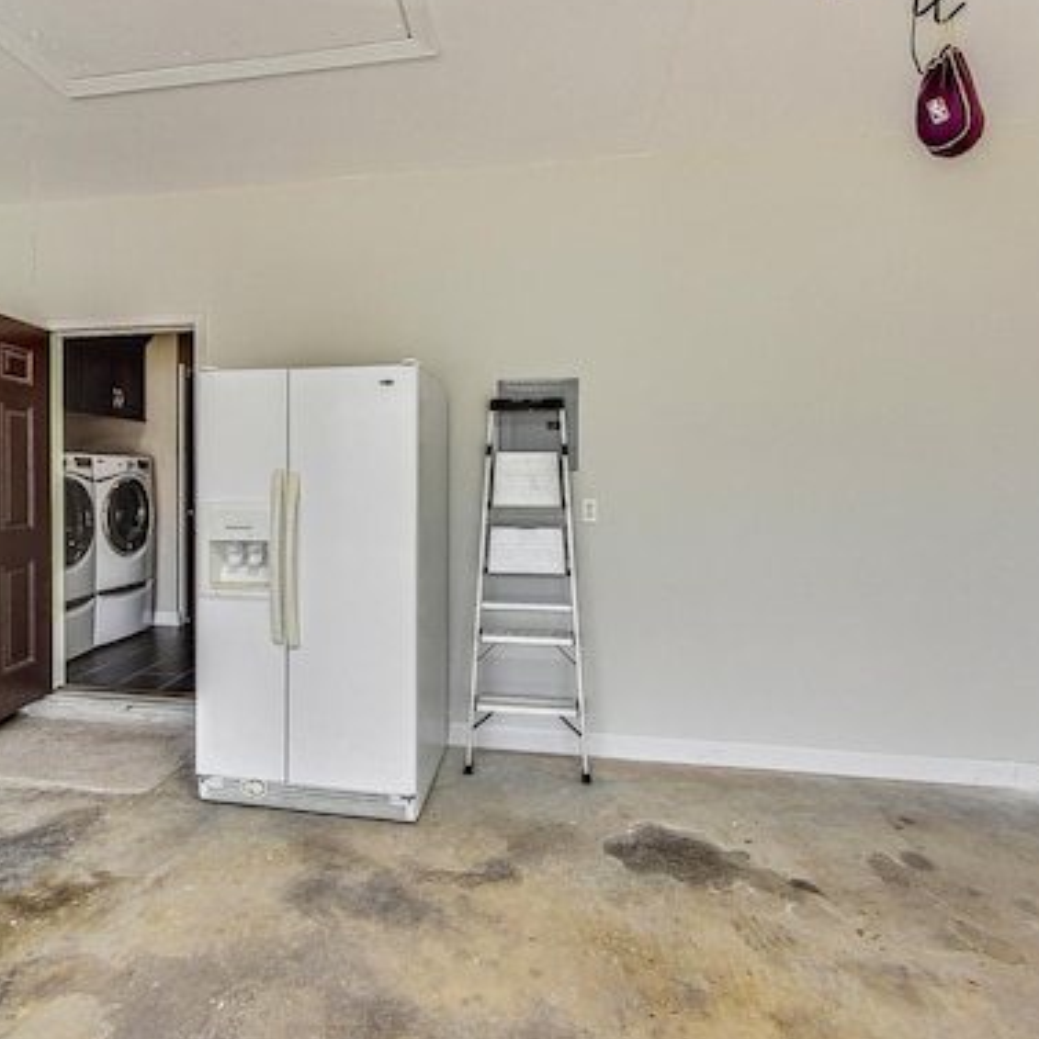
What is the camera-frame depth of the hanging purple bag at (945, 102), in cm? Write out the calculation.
Edge pixels: (931, 58), (960, 156)
Physical span across the view ≈ 32.3 cm
Span in the image = sqrt((960 - 931)^2 + (156 - 58)^2) = 102 px
Focal length ≈ 700 px
Depth = focal length * physical span / span in the image = 700 * 32.3 / 102 = 221.7 cm
